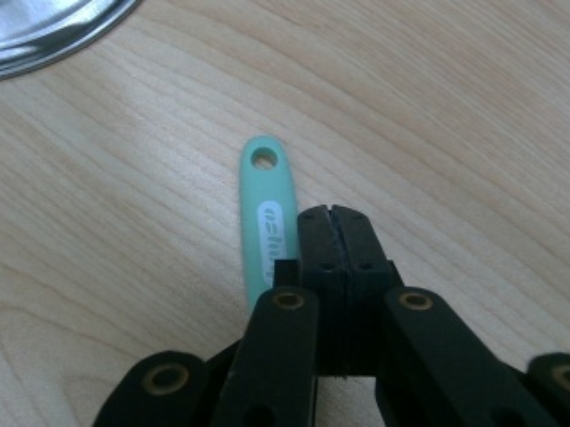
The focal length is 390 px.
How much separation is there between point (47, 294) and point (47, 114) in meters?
0.06

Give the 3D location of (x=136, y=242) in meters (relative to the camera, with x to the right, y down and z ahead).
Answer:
(-0.044, 0.009, 0.117)

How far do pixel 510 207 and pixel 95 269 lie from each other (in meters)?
0.13

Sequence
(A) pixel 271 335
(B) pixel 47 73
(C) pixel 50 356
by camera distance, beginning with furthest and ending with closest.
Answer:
(B) pixel 47 73
(C) pixel 50 356
(A) pixel 271 335

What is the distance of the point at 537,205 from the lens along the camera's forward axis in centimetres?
12.7

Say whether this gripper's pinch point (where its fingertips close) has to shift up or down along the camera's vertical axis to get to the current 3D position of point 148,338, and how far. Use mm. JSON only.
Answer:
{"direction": "down", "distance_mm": 29}

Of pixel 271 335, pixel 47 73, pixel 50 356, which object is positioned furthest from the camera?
pixel 47 73

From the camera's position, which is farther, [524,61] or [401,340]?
[524,61]

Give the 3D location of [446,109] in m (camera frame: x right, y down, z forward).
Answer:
(0.057, -0.037, 0.134)

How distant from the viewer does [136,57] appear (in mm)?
133

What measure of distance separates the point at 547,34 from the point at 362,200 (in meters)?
0.10

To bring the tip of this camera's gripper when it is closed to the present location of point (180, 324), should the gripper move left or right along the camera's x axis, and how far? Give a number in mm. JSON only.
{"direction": "left", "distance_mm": 42}

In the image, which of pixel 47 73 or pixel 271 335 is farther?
pixel 47 73

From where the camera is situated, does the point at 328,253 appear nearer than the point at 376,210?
Yes

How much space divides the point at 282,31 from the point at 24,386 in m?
0.14

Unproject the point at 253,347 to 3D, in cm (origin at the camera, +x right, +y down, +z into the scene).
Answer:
(-0.5, 2.0, 5.8)

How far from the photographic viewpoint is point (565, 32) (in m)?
0.15

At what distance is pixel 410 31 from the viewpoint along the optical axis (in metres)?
0.14

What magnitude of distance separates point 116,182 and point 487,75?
0.440 ft

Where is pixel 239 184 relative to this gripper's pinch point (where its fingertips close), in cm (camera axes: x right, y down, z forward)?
(-2.7, -1.6, 1.1)

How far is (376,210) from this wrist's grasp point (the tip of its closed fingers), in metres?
0.02

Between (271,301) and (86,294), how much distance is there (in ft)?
0.23

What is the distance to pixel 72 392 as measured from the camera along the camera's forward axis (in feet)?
0.35

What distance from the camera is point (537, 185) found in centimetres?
12.9

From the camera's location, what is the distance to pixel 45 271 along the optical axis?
0.372 ft

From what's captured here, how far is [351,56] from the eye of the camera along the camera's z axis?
0.14m

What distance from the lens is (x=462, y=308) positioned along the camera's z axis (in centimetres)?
11.7
